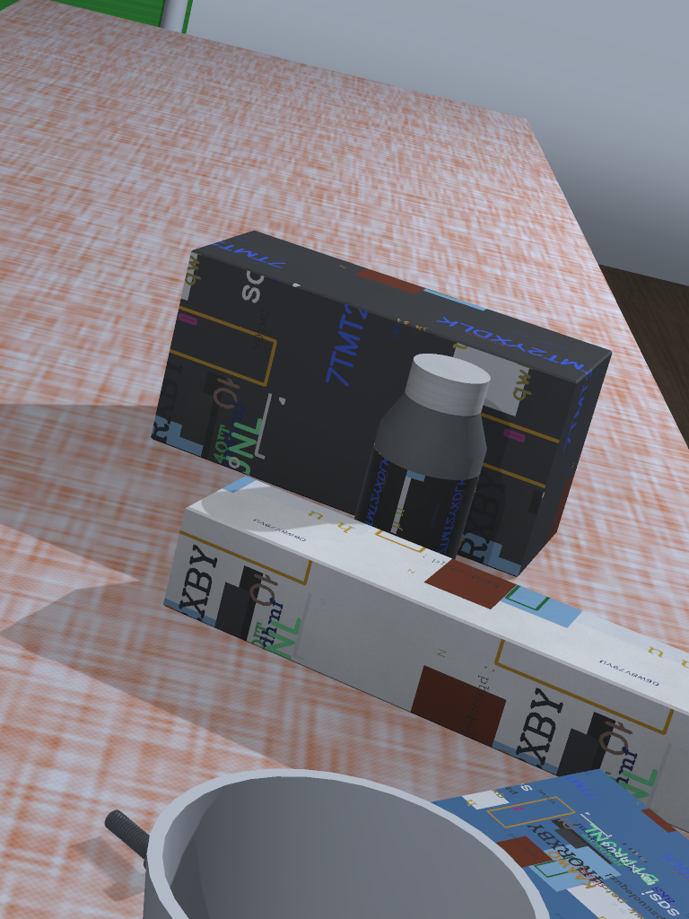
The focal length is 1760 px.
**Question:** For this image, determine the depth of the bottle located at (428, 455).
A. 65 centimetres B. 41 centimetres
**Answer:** A

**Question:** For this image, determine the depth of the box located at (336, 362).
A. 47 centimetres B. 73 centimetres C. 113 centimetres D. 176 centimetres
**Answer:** B

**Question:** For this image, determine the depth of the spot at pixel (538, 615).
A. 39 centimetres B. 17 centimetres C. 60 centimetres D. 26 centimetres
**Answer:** C

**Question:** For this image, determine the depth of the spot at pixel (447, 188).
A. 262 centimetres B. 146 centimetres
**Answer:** B

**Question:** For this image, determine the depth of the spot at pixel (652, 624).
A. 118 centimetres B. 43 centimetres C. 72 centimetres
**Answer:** C

